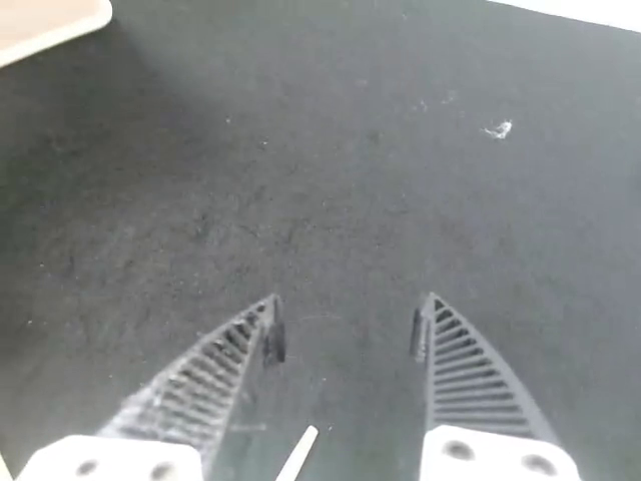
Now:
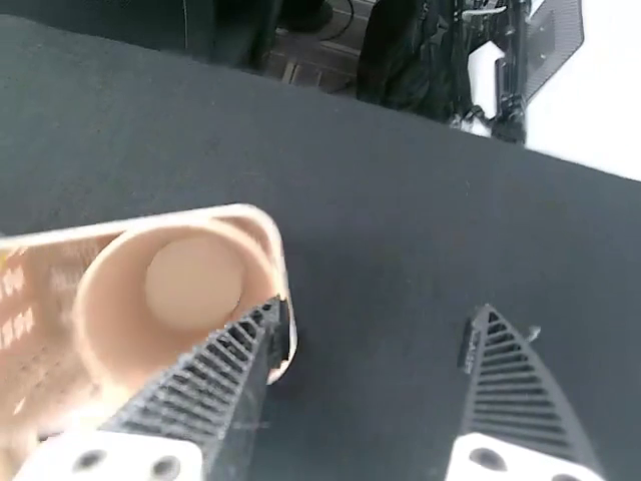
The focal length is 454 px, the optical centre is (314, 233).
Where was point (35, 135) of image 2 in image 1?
out of view
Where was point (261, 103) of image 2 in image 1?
out of view
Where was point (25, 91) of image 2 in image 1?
out of view
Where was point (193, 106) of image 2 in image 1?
out of view
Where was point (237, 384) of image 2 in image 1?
on the gripper
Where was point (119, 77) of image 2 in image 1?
out of view
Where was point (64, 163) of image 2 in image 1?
out of view
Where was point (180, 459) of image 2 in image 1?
on the gripper
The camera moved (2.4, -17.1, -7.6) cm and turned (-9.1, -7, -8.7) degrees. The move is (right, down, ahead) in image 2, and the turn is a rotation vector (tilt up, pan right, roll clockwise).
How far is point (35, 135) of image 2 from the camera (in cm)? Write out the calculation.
Same point in image 1: out of view, so can't triangulate
Depth by eye: about 35.2 cm
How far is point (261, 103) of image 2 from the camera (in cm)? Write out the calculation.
Same point in image 1: out of view, so can't triangulate
Depth by eye: about 38.3 cm
